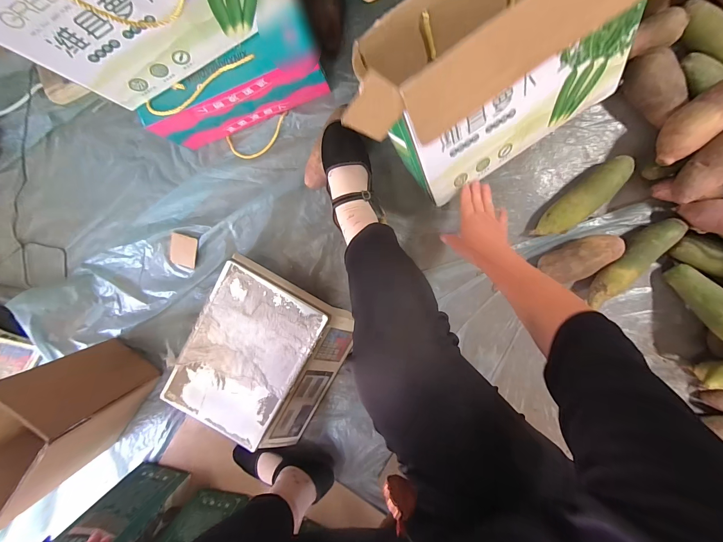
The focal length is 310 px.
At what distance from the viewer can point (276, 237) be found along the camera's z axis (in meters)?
0.69

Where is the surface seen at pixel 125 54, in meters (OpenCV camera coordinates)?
(-0.352, -0.322, 0.460)

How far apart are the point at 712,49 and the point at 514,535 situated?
0.84 metres

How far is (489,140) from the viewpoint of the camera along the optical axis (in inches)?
19.55

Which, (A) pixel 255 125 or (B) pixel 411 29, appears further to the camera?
(A) pixel 255 125

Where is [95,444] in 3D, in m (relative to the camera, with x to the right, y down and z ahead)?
(-0.589, 0.385, 0.685)

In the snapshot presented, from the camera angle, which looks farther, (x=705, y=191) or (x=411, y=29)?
(x=705, y=191)

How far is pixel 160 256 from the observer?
0.73m

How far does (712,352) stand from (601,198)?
38.8 centimetres

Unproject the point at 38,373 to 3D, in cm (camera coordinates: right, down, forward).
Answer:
(-64.6, 20.5, 61.9)

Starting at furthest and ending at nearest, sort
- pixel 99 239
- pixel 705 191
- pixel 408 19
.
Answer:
pixel 99 239 > pixel 705 191 > pixel 408 19

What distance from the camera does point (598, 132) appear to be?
24.01 inches

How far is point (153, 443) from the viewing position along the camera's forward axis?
0.80m

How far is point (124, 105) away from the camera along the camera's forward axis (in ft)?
1.75

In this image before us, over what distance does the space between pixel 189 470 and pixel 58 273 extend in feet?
1.97

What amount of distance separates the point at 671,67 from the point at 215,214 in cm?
91.3

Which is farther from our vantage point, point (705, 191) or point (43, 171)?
point (43, 171)

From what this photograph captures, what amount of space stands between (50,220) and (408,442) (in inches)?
38.24

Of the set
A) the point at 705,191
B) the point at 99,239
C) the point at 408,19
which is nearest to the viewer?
the point at 408,19

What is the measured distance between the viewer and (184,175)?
71.1cm

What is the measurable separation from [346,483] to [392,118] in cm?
79.8

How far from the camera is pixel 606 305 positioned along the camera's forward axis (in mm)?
651

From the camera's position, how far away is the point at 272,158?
0.69 metres
